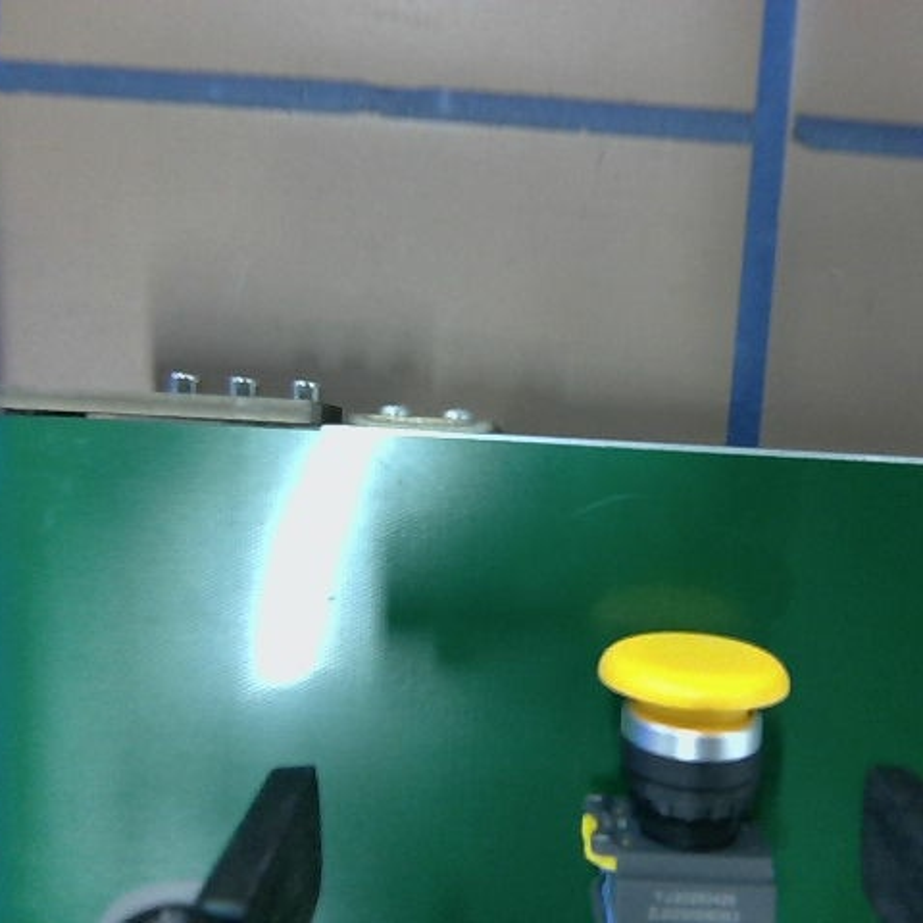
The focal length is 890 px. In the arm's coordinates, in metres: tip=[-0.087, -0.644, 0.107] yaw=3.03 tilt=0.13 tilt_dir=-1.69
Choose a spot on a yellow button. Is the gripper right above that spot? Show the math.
Yellow button: pixel (693, 681)
Where the gripper would land: (584, 712)
Gap right in the image ≈ 0.023 m
Gap up in the image ≈ 0.010 m
Image right, in the arm's axes = (cos(yaw), sin(yaw)) = (cos(3.03), sin(3.03)) = (-0.994, 0.111)
Image up, in the arm's axes = (-sin(yaw), cos(yaw)) = (-0.111, -0.994)
Move = gap right × image right + gap up × image up = 0.023 × (-0.994, 0.111) + 0.010 × (-0.111, -0.994) = (-0.024, -0.007) m
Target = tip + move = (-0.087, -0.644) + (-0.024, -0.007) = (-0.111, -0.651) m
Length of the move = √((-0.024)² + (-0.007)²) = 0.025 m
Lined up (within 0.02 m)? 0.025 ≥ 0.02, so no
